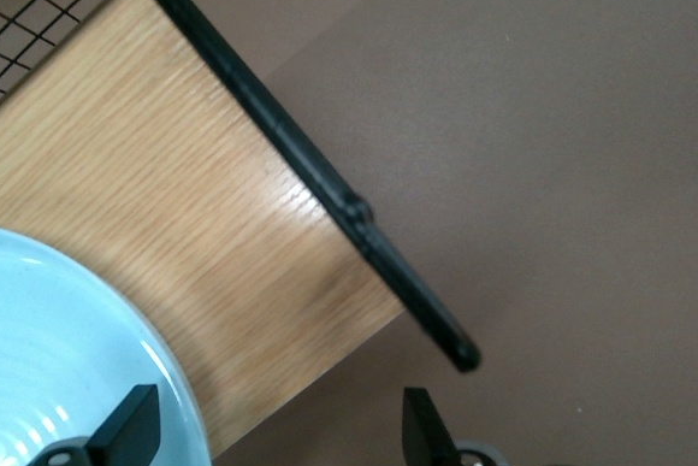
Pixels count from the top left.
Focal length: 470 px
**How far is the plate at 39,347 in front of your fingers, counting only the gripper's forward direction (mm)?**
About 7 millimetres.

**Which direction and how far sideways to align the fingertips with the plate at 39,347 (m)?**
Left by 0.089 metres.

